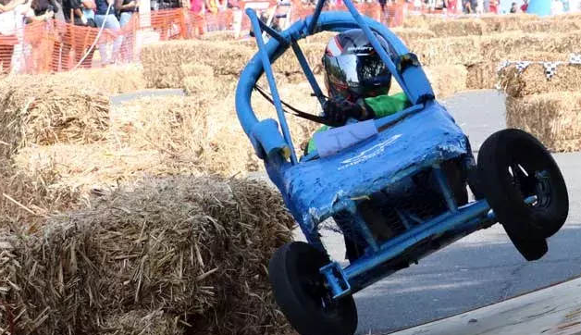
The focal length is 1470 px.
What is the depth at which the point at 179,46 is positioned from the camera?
26.9m

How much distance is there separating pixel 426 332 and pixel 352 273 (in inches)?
27.6

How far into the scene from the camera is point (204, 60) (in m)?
26.7

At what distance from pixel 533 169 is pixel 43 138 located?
5162 mm

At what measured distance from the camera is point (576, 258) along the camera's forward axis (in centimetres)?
1030

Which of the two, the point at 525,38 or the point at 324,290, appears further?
the point at 525,38

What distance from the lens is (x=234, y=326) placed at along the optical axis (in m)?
7.74

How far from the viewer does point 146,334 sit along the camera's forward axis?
682 centimetres

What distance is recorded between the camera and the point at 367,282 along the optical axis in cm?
741

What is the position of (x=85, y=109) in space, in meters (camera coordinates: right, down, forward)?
(-1.66, -0.47, 11.85)

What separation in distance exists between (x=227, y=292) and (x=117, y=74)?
1919 cm

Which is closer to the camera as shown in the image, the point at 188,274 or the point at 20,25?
the point at 188,274

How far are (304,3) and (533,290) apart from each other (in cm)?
2892

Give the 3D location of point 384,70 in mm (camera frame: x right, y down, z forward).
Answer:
(513, -530, 8070)

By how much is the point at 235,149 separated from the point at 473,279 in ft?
21.6

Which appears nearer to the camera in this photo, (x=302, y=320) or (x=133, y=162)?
(x=302, y=320)

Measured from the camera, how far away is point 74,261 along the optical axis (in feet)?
21.6

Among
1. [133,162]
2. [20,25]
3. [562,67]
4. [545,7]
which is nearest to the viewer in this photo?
[133,162]

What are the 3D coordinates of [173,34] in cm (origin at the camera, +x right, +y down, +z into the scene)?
(-255, -289, 3182)

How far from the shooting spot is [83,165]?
1004cm

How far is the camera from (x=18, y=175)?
10.3 m

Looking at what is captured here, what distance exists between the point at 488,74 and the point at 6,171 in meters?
19.4

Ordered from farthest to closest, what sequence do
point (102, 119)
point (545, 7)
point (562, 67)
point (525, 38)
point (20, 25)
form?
1. point (545, 7)
2. point (525, 38)
3. point (20, 25)
4. point (562, 67)
5. point (102, 119)
